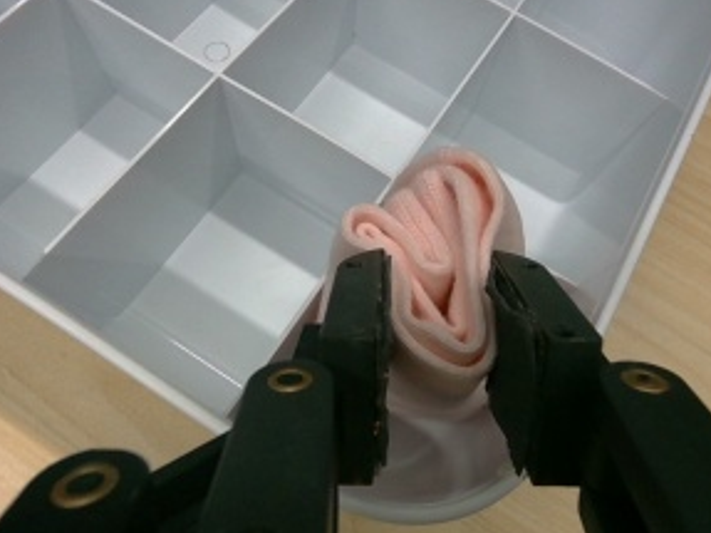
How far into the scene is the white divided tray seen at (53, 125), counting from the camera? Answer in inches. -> 8.1 inches, roughly.
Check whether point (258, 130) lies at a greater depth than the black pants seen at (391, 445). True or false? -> The camera can't see the black pants from here.
